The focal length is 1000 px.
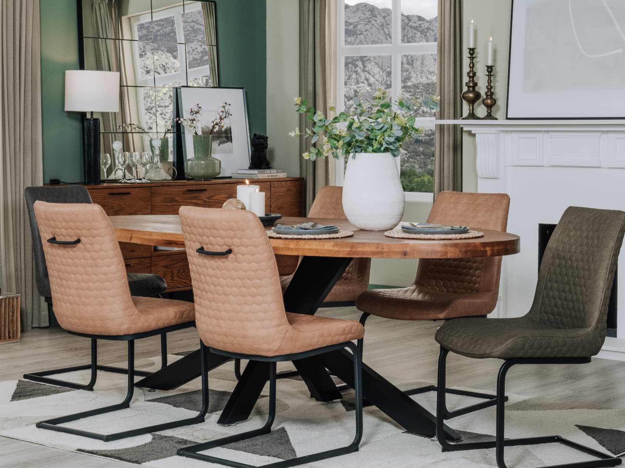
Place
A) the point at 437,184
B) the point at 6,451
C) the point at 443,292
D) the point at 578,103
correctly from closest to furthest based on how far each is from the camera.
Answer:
the point at 6,451 → the point at 443,292 → the point at 578,103 → the point at 437,184

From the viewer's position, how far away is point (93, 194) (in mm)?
6109

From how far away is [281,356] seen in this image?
3.27 metres

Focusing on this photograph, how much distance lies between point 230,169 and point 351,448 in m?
4.16

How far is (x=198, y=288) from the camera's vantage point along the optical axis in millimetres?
3393

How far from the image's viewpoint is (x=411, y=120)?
3.75 metres

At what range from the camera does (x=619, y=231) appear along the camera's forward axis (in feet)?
11.0

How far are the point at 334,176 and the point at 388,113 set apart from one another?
3682mm

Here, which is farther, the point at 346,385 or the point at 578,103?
the point at 578,103

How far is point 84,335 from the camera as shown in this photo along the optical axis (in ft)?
12.6

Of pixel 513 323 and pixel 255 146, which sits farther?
pixel 255 146

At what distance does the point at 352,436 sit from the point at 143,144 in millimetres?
3683

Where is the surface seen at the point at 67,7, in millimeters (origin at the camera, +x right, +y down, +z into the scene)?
(-1562, -1441, 6406)

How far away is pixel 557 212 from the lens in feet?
18.6

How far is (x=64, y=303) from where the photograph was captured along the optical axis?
3813 millimetres

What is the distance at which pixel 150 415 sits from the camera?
4008 millimetres

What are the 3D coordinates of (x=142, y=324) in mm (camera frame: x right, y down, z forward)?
(-637, 339, 3746)

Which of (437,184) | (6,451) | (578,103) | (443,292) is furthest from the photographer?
(437,184)

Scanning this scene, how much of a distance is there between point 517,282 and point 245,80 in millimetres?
2935

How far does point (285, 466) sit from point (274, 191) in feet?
13.5

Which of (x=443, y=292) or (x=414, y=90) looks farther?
(x=414, y=90)

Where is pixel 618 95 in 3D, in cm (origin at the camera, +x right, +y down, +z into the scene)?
(165, -75, 539)

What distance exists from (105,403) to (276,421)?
785 mm
